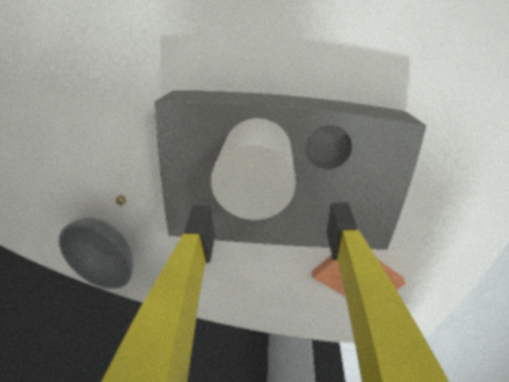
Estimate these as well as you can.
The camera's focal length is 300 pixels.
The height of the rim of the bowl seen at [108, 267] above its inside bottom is 3.1 centimeters.
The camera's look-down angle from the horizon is 60°.
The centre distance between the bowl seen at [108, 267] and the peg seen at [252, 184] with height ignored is 21.3 centimeters.
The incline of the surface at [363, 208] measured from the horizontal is 0°.
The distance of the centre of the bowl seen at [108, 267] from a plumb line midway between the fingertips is 21.7 centimeters.
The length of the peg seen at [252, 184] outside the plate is 5.0 centimeters.
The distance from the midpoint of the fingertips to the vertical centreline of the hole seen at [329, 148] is 4.0 centimeters.
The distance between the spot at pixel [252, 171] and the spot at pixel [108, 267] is 25.3 centimeters.
